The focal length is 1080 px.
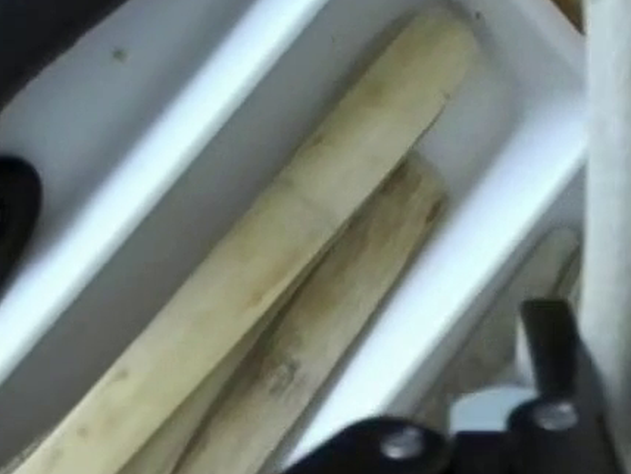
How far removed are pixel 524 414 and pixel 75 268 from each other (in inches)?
7.42

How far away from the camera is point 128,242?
314mm

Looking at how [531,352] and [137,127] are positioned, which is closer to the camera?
[531,352]

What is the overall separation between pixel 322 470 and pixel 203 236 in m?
0.215

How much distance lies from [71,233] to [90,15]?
5.9 cm

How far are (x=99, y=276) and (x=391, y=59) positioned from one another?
111 mm

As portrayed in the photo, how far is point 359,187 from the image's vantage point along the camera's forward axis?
1.097 feet

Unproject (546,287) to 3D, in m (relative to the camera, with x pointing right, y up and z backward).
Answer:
(0.077, -0.017, -0.353)

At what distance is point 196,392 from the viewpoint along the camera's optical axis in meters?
0.314

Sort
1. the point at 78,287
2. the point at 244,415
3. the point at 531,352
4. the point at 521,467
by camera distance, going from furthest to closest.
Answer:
the point at 244,415 → the point at 78,287 → the point at 531,352 → the point at 521,467

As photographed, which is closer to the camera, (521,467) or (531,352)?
(521,467)

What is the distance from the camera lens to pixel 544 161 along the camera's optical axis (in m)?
0.352

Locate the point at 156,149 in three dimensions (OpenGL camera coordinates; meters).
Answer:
(-0.044, 0.024, -0.307)

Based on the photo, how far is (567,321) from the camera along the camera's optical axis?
0.153m

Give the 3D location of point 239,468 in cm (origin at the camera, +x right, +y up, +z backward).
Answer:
(-2.3, -7.0, -32.8)

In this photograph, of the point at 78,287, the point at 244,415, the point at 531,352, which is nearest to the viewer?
the point at 531,352

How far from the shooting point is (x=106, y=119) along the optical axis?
0.316 metres

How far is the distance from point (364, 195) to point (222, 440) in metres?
0.086

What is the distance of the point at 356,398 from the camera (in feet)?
1.112

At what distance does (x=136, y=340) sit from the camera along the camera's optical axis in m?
0.301

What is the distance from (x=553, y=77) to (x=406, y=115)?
0.166 ft

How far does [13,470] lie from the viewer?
28.9 cm
